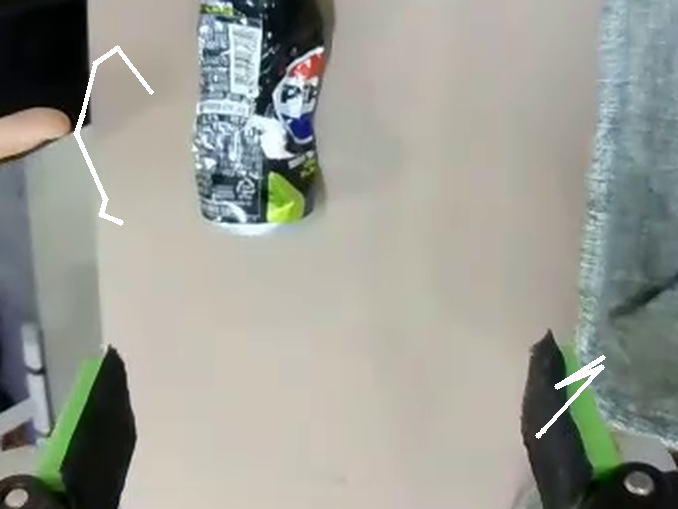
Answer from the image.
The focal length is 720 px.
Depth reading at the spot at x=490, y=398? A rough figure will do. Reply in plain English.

The scene depth at the spot at x=490, y=398 is 34 cm.

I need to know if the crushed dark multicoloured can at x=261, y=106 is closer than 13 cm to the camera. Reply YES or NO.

NO

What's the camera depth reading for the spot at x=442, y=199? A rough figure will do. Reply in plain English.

The picture puts the spot at x=442, y=199 at a depth of 32 cm.

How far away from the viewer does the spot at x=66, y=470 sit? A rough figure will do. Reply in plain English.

The picture puts the spot at x=66, y=470 at a depth of 11 cm.

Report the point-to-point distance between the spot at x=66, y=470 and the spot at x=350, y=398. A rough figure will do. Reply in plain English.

Between the spot at x=66, y=470 and the spot at x=350, y=398, the distance is 28 cm.

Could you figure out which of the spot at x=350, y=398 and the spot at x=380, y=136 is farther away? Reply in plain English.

Depth comparison of the spot at x=350, y=398 and the spot at x=380, y=136: the farther is the spot at x=350, y=398.

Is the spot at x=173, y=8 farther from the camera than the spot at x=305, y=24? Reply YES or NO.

YES

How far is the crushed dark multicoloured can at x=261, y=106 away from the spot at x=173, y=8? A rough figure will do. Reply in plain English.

As the crow flies, the crushed dark multicoloured can at x=261, y=106 to the spot at x=173, y=8 is 9 cm.

